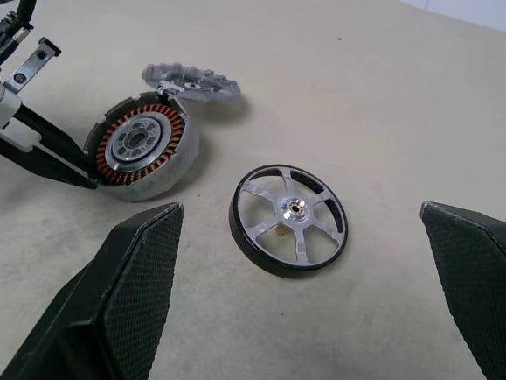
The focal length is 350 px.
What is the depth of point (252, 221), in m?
0.262
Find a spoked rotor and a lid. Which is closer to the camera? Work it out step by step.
Spoked rotor: pixel (288, 219), depth ≈ 24.8 cm
Lid: pixel (191, 81), depth ≈ 30.1 cm
Comparison: 24.8 < 30.1
Closer to the camera: spoked rotor
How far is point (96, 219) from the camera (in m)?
0.259
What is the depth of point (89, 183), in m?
0.250
